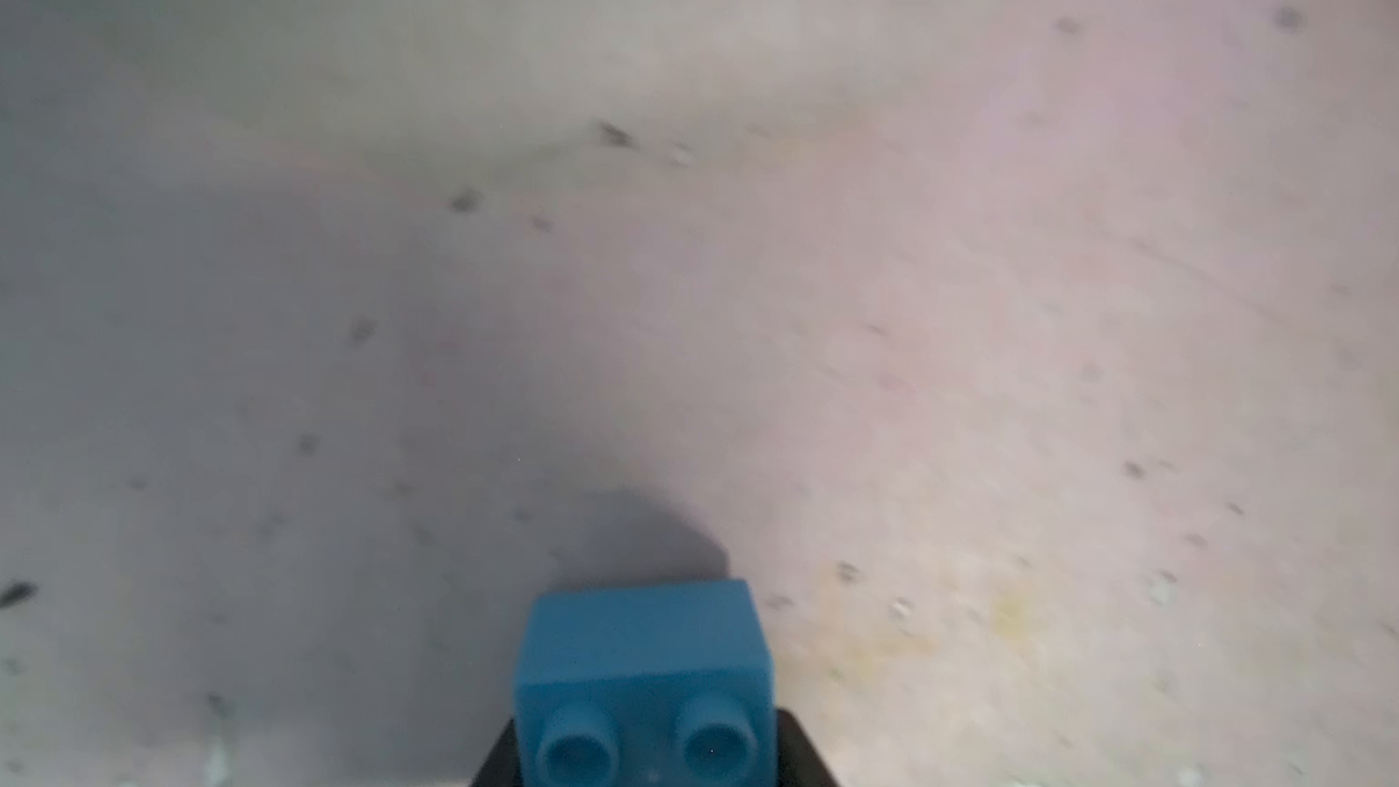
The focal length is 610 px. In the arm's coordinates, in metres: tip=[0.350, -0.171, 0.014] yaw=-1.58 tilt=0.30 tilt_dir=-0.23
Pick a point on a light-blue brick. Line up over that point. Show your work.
Light-blue brick: pixel (648, 685)
Going straight down, the gripper lands at: (651, 719)
Gap right in the picture ≈ -0.002 m
Gap up in the picture ≈ 0.019 m
Picture right, in the arm's axes = (cos(yaw), sin(yaw)) = (cos(-1.58), sin(-1.58)) = (-0.009, -1.000)
Picture up, in the arm's axes = (-sin(yaw), cos(yaw)) = (1.000, -0.009)
Move = gap right · picture right + gap up · picture up = -0.002 · (-0.009, -1.000) + 0.019 · (1.000, -0.009) = (0.019, 0.002) m
Target = tip + move = (0.350, -0.171) + (0.019, 0.002) = (0.369, -0.169) m
Distance to move = √(0.019² + 0.002²) = 0.019 m
Already lined up (within 0.02 m)? 0.019 < 0.02, so yes
